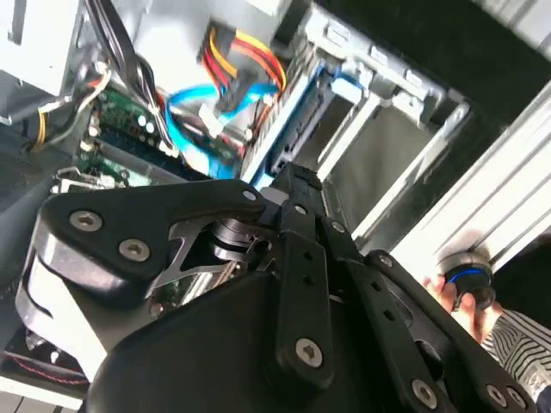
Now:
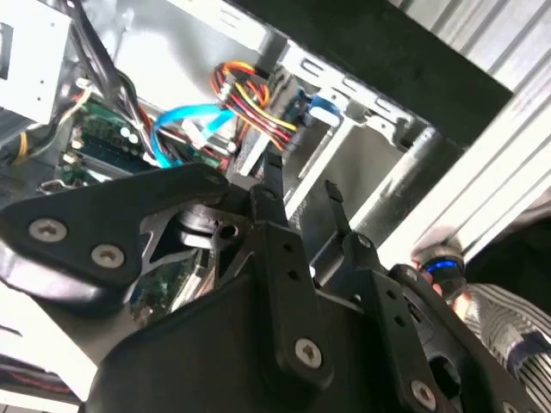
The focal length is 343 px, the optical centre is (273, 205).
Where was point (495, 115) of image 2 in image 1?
[539, 92]
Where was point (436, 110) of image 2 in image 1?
[471, 85]
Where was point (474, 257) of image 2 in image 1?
[503, 267]
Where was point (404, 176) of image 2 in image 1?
[432, 160]
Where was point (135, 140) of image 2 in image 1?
[152, 129]
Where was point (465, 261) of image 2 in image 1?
[493, 271]
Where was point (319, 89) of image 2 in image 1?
[343, 61]
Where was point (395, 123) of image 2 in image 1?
[424, 101]
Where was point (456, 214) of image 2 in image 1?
[485, 219]
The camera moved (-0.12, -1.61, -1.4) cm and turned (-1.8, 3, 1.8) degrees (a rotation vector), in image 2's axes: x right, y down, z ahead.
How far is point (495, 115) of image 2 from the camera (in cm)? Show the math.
In image 1: (539, 92)
Lens distortion: small
Without the rotation = (539, 92) rotated by (1.8, -3, -1.8) degrees = (510, 77)
Shift in y = 77 - 115 = -38 px
Pixels from centre = 77 - 205 = -128 px
Depth = (focal length × move down - pixels from centre × move ahead) / shift = (343 × (-1.61) - (-128) × (-1.4)) / (-38) = (-552.23 - 179.2) / (-38) = -731.43 / (-38) = 19.2 cm
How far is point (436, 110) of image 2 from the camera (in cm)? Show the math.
In image 1: (471, 85)
Lens distortion: small
Without the rotation = (471, 85) rotated by (1.8, -3, -1.8) degrees = (446, 71)
Shift in y = 71 - 110 = -39 px
Pixels from centre = 71 - 205 = -134 px
Depth = (focal length × move down - pixels from centre × move ahead) / shift = (343 × (-1.61) - (-134) × (-1.4)) / (-39) = (-552.23 - 187.6) / (-39) = -739.83 / (-39) = 19.0 cm
